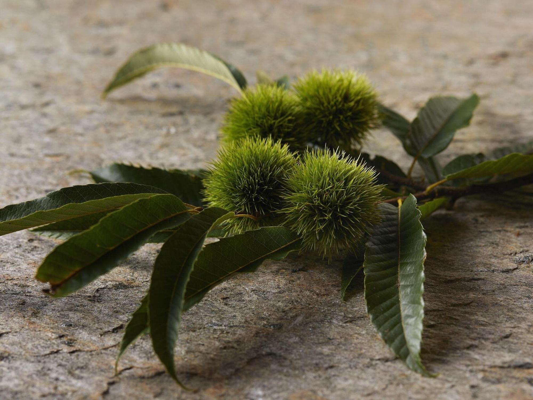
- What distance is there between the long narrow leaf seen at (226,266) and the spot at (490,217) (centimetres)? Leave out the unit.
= 24.8
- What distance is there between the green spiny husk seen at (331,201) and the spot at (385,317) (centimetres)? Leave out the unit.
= 7.5
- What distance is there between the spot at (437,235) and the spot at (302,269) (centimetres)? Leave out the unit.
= 11.1
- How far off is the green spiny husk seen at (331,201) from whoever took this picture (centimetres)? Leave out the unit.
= 50.6
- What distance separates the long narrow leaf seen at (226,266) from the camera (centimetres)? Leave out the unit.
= 49.4
